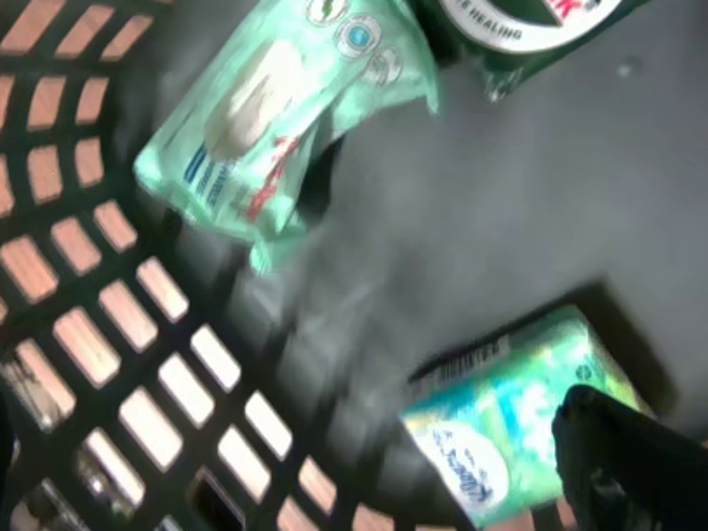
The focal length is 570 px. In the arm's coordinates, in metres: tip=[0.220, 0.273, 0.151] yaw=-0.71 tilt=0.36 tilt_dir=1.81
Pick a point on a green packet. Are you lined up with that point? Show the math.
Green packet: pixel (326, 60)
Spot straight below the gripper: (376, 226)
Gap right in the picture: about -0.012 m
Gap up in the picture: about 0.061 m
Picture right, in the arm's axes = (cos(yaw), sin(yaw)) = (cos(-0.71), sin(-0.71)) = (0.758, -0.652)
Picture up, in the arm's axes = (-sin(yaw), cos(yaw)) = (0.652, 0.758)
Move = gap right * picture right + gap up * picture up = -0.012 * (0.758, -0.652) + 0.061 * (0.652, 0.758) = (0.031, 0.054) m
Target = tip + move = (0.220, 0.273) + (0.031, 0.054) = (0.251, 0.327) m
Length of the move = sqrt(0.031^2 + 0.054^2) = 0.062 m
Lined up (within 0.02 m)? 0.062 >= 0.02, so no
